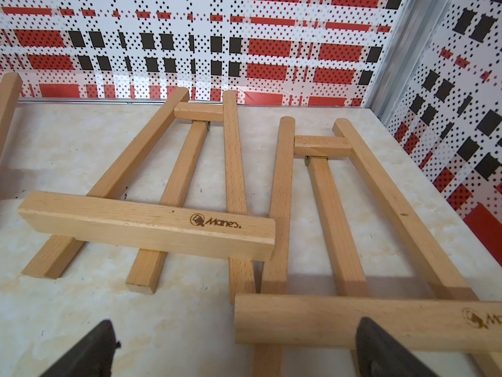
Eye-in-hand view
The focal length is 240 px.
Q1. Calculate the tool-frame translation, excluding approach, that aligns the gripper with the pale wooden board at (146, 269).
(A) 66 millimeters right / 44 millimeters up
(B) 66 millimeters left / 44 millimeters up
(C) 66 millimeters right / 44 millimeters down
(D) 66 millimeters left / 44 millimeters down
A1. D

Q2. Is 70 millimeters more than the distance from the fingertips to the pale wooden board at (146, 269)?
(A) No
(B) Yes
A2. A

